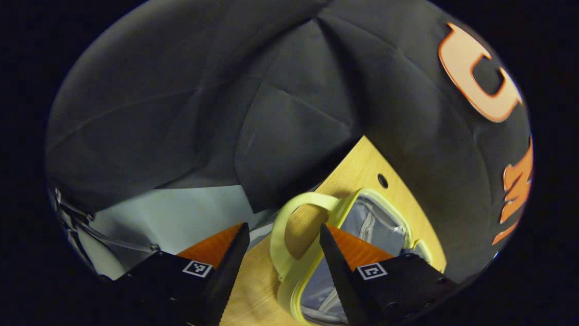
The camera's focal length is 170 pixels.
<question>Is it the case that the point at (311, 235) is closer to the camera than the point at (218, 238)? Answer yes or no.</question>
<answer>No.</answer>
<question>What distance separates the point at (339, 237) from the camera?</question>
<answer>The camera is 11.2 cm from the point at (339, 237).</answer>
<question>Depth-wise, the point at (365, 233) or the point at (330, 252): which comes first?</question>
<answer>The point at (330, 252).</answer>
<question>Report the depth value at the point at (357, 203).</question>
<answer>Looks like 27.1 cm.</answer>
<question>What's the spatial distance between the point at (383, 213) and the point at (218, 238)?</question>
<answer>Looks like 30.1 cm.</answer>
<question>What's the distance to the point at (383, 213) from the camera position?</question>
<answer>27.6 cm, roughly.</answer>
